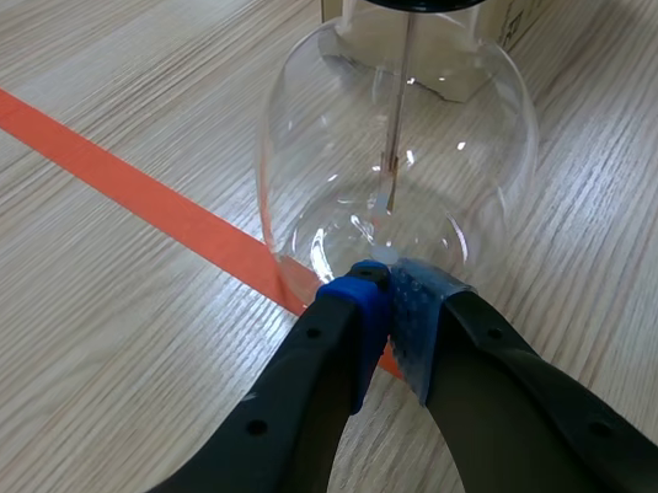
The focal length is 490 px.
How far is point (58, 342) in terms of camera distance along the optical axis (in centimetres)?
18.6

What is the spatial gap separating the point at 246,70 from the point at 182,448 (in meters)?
0.204

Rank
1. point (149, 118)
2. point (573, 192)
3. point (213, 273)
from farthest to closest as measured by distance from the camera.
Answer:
1. point (149, 118)
2. point (573, 192)
3. point (213, 273)

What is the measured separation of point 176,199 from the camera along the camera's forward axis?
22.5 cm

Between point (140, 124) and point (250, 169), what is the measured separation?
67 millimetres

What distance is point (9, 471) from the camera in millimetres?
160

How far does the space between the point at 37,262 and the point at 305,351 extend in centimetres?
17.1

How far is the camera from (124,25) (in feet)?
1.013

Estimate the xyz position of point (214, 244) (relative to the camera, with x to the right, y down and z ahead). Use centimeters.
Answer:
(-4.9, -0.1, 21.0)

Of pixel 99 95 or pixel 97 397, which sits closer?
pixel 97 397

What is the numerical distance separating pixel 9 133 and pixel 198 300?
148 millimetres

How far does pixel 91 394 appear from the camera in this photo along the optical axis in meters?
0.174

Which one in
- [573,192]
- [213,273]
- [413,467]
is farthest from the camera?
[573,192]

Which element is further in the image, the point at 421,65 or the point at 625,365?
the point at 625,365

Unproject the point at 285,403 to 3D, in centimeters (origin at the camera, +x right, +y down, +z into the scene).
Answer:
(-0.6, 2.3, 7.0)

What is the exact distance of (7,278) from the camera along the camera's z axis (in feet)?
0.665

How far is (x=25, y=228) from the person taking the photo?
21.8 cm

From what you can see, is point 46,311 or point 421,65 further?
point 46,311

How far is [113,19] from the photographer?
31.3 centimetres

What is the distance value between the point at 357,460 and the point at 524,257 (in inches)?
4.30

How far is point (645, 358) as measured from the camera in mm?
175

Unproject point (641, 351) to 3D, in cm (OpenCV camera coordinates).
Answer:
(12.0, 4.0, 17.7)

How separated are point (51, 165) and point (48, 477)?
0.147m
